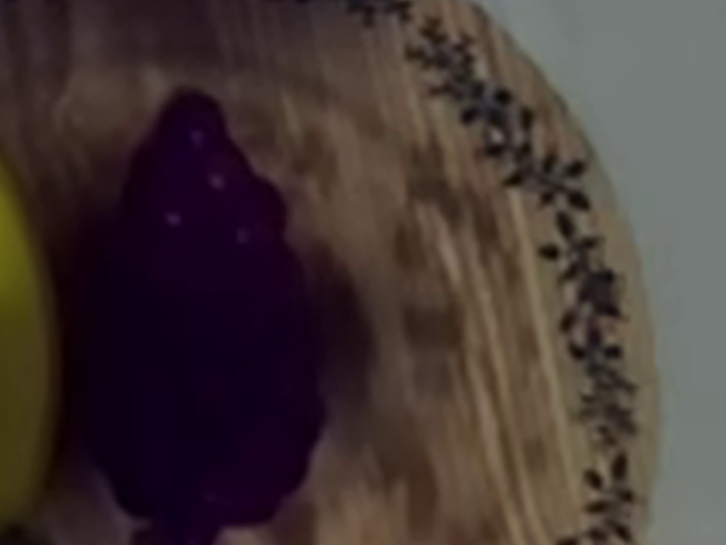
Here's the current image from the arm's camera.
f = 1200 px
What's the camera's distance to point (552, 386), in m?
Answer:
0.367 m.
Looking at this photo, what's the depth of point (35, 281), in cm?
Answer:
Maybe 28.8 cm.
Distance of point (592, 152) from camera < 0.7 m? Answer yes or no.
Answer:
Yes
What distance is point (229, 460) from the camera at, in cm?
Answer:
Estimated at 29.2 cm.
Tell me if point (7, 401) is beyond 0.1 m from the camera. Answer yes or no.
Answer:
Yes
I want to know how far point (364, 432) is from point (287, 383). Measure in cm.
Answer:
approx 5.9 cm
